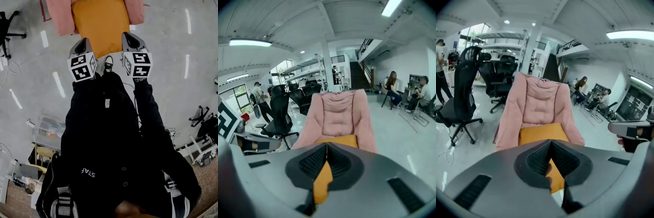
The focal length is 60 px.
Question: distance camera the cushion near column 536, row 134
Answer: 44.6 cm.

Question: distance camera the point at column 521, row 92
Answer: 57.2 cm.

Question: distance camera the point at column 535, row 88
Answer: 65.1 cm.

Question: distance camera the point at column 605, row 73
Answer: 218.7 cm.

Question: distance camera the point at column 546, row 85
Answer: 68.1 cm.

